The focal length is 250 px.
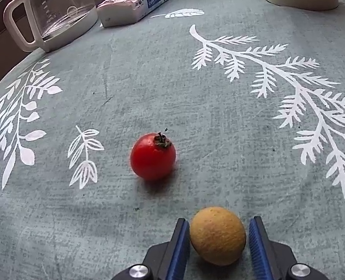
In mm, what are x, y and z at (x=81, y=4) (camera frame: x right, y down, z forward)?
(-209, -291, 444)

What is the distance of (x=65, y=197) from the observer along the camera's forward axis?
0.170 m

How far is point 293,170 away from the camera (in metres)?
0.128

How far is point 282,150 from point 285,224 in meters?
0.049

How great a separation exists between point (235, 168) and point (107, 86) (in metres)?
0.178

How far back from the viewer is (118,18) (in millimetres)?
399

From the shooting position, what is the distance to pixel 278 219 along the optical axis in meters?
0.113

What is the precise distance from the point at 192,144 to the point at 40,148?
6.51 inches

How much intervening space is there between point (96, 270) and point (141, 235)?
0.034 m

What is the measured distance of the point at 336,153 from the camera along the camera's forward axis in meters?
0.124

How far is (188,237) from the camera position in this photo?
11.0 centimetres

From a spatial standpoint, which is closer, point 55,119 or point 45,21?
point 55,119

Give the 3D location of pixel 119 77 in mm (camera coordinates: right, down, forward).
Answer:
(-61, -70, 264)

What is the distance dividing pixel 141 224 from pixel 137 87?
0.143m

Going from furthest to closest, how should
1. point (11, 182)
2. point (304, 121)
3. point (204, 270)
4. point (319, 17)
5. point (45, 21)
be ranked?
point (45, 21) > point (319, 17) > point (11, 182) > point (304, 121) > point (204, 270)

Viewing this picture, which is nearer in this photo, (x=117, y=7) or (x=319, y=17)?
(x=319, y=17)

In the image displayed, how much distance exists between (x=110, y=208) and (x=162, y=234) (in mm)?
42

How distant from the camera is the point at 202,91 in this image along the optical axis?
0.201m

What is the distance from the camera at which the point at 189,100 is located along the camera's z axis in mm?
199

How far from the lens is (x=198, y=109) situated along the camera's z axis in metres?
0.188

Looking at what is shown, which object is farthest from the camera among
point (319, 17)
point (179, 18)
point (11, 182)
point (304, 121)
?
point (179, 18)

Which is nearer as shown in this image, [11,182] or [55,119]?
[11,182]

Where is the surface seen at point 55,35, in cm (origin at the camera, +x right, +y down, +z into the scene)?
(-26.1, -22.7, 45.1)
